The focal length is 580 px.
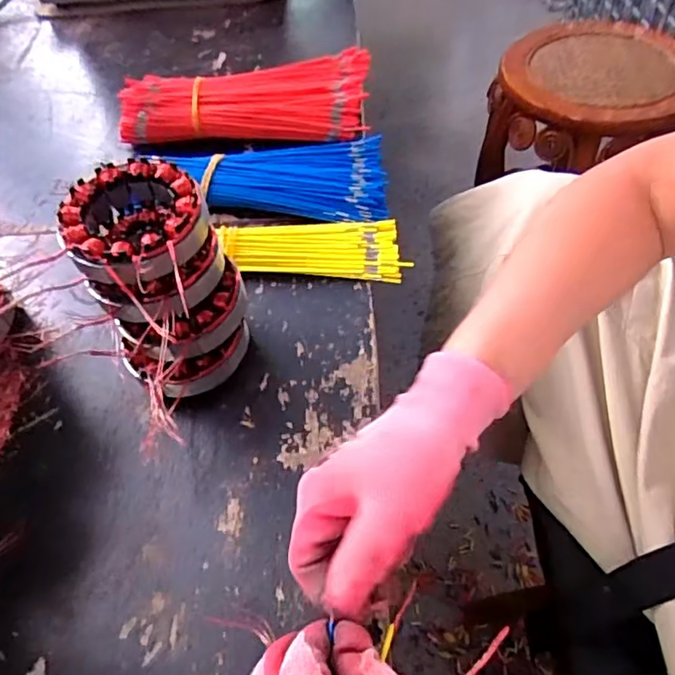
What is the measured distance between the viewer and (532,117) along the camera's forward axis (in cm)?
90.4

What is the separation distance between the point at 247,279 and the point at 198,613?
0.818 ft

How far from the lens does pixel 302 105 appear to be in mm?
557

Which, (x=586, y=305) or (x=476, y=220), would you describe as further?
(x=476, y=220)

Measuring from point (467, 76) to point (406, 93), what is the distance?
0.687 ft

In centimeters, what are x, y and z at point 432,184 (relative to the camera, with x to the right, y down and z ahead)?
(21.8, -35.1, 132.6)

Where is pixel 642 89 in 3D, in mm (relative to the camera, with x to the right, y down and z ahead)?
(467, -379, 885)

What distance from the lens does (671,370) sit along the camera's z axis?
0.438 metres

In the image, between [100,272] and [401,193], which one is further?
[401,193]

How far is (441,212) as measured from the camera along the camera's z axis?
0.633m

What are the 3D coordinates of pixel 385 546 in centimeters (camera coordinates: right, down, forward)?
(2.2, 9.7, 26.9)

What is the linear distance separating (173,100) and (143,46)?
22.3cm

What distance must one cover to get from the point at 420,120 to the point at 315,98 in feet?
3.646

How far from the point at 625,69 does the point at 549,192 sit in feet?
1.807

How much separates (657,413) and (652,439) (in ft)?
0.066

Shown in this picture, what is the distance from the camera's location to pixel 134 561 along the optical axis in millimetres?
352

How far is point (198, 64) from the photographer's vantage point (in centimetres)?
68.2

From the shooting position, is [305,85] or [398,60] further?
[398,60]

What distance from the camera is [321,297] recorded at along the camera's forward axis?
1.500 ft

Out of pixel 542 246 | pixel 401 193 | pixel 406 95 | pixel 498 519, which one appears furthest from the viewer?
pixel 406 95

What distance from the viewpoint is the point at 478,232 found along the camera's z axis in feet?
1.892

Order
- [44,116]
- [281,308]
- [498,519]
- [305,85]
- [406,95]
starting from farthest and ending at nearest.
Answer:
[406,95] > [498,519] > [44,116] > [305,85] > [281,308]

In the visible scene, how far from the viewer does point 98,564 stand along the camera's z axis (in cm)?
35.3
